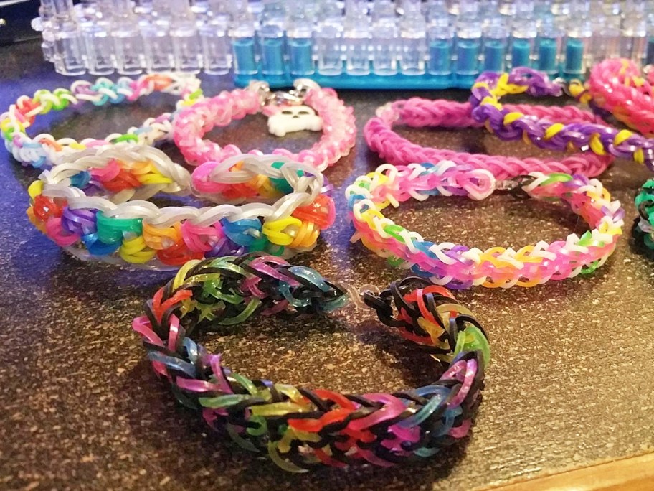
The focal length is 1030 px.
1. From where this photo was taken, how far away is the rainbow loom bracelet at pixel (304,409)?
18.8 centimetres
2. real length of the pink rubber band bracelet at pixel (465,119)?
6.4 centimetres
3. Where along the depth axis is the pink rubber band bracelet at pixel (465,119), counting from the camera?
28.4 centimetres
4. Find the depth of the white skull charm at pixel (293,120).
28.4 centimetres
